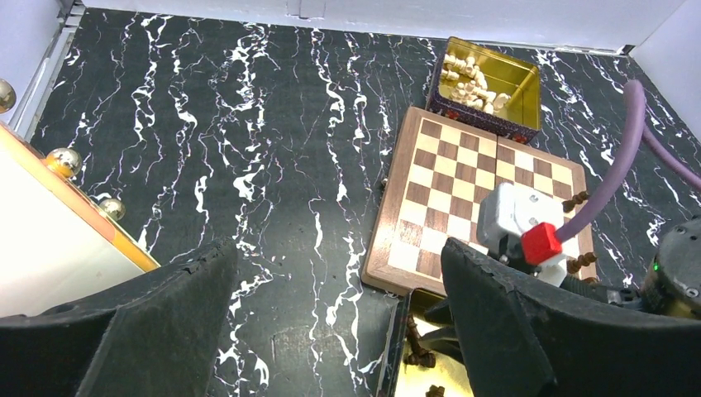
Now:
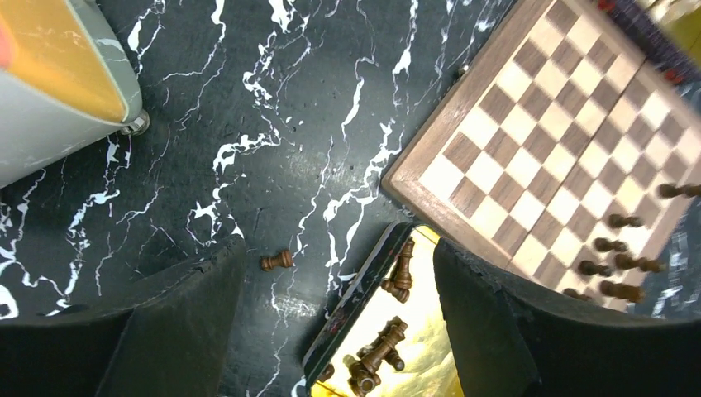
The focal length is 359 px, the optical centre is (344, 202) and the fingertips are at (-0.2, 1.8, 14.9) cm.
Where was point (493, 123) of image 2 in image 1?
[421, 206]
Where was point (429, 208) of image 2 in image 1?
[405, 280]
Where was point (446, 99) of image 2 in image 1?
[382, 203]
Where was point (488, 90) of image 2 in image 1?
[407, 187]
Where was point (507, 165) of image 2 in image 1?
[446, 229]
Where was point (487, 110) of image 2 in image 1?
[413, 199]
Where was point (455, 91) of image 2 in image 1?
[385, 196]
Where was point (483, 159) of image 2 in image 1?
[427, 232]
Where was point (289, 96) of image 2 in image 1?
[268, 242]
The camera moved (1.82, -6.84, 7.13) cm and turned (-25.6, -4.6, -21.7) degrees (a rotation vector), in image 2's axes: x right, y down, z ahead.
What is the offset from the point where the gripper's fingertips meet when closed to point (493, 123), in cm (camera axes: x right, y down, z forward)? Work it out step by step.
In image 1: (421, 206)
Lens distortion: small
With the camera's turn undone = (421, 206) rotated by (25.6, 4.6, 21.7) degrees = (484, 76)
Shift in y = 76 - 123 = -47 px
Pixels from centre = 76 - 202 = -126 px
Depth = (focal length · move down - pixels from centre · move ahead) / shift = (359 · (-6.84) - (-126) · 7.13) / (-47) = (-2455.56 - (-898.38)) / (-47) = -1557.18 / (-47) = 33.1 cm
Right of the camera = (x - centre x) · depth / focal length = (493 - 344) · 33.1 / 359 = 13.7 cm
Down from the camera = (y - centre y) · depth / focal length = (123 - 202) · 33.1 / 359 = -7.3 cm
From the fingertips = (right, down, depth) - fingertips = (13.7, -7.3, 33.1) - (-0.2, 1.8, 14.9) = (13.9, -9.1, 18.2) cm
Is that point where the fingertips would close? no
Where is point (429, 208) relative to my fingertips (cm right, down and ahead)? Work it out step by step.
In image 1: (405, 280)
Lens distortion: small
With the camera's turn undone = (405, 280) rotated by (25.6, 4.6, 21.7) degrees = (431, 144)
Shift in y = 144 - 208 = -64 px
Pixels from centre = 144 - 202 = -58 px
Depth = (focal length · move down - pixels from centre · move ahead) / shift = (359 · (-6.84) - (-58) · 7.13) / (-64) = (-2455.56 - (-413.54)) / (-64) = -2042.02 / (-64) = 31.9 cm
Right of the camera = (x - centre x) · depth / focal length = (429 - 344) · 31.9 / 359 = 7.6 cm
Down from the camera = (y - centre y) · depth / focal length = (208 - 202) · 31.9 / 359 = 0.5 cm
From the fingertips = (right, down, depth) - fingertips = (7.6, 0.5, 31.9) - (-0.2, 1.8, 14.9) = (7.8, -1.3, 17.0) cm
Is that point where the fingertips would close? no
